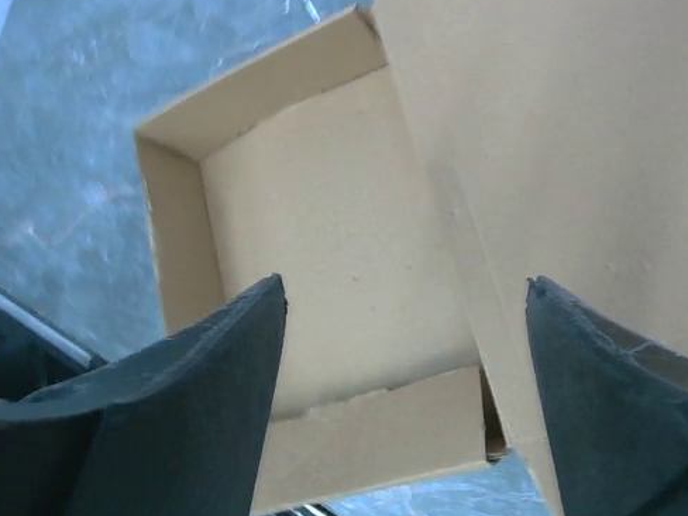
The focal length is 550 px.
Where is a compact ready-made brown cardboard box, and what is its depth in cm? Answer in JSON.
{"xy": [281, 169], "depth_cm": 39.8}
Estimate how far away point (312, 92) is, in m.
0.392
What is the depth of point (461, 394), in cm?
29.8
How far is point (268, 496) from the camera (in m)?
0.304
